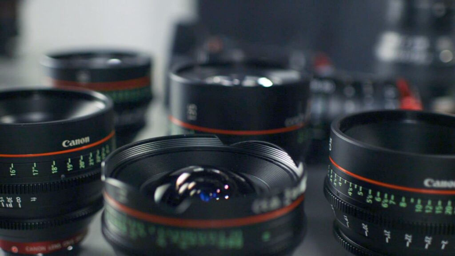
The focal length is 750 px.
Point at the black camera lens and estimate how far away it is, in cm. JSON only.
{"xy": [203, 198], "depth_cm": 44.7}
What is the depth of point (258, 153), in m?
0.484
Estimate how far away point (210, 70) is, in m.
0.662
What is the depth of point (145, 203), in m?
0.407
